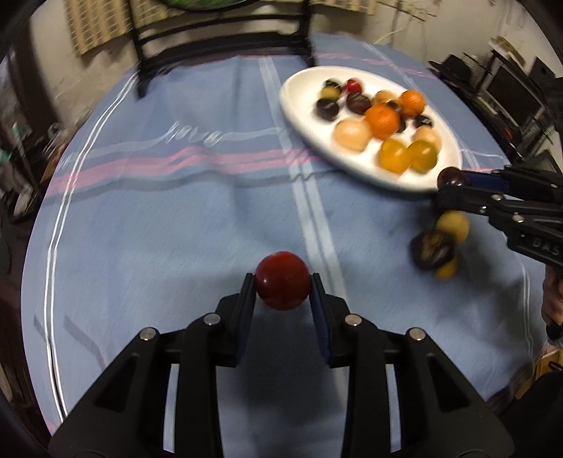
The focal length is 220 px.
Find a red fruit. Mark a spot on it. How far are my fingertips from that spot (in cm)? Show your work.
Where the fingertips would meet: pixel (280, 279), depth: about 13.1 cm
Red fruit: pixel (282, 280), depth: about 10.9 cm
Ahead = object depth - fingertip depth = 10.9 - 13.1 = -2.2 cm
Right of the fingertips: about 0.1 cm
Down from the fingertips: about -0.5 cm
Distance = sqrt(ahead^2 + right^2 + down^2) = sqrt((-2.2)^2 + 0.1^2 + (-0.5)^2) = 2.3 cm
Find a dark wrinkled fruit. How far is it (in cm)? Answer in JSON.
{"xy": [432, 248], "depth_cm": 15.3}
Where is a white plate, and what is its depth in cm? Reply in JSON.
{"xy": [299, 91], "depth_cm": 25.0}
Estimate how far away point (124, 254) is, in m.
0.16
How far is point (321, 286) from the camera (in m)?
0.11
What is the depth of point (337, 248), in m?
0.18
